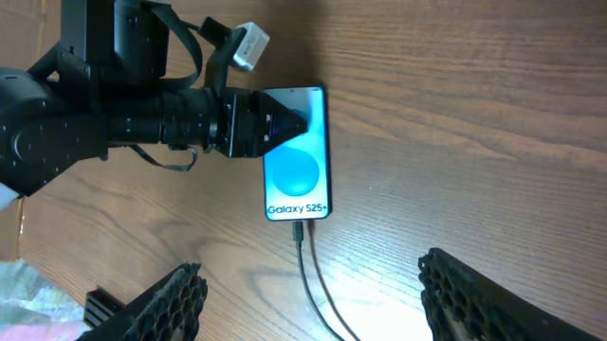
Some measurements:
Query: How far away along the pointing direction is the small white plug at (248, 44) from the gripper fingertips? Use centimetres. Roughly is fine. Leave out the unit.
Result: 25
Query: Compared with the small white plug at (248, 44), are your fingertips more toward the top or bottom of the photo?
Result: bottom
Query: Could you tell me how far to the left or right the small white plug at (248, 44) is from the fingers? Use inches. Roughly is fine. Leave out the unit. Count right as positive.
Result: -2
